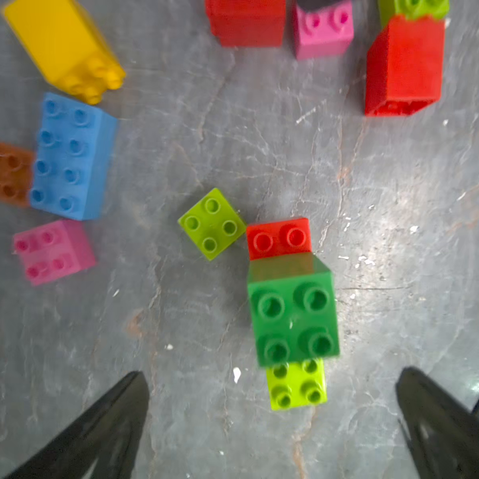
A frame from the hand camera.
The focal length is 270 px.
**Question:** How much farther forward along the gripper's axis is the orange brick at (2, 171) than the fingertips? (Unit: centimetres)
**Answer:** 9.7 centimetres.

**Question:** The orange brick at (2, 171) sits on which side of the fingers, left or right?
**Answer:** Left.

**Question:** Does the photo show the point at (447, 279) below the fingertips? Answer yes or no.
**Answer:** No.

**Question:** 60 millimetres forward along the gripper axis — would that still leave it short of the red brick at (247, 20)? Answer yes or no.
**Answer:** Yes.

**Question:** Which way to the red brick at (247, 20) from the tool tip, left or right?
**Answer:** Left.

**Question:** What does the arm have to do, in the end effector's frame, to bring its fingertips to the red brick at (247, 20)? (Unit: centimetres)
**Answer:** Left: 1.3 centimetres, up: 12.2 centimetres, forward: 11.9 centimetres.

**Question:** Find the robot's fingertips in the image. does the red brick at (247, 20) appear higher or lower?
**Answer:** Higher.

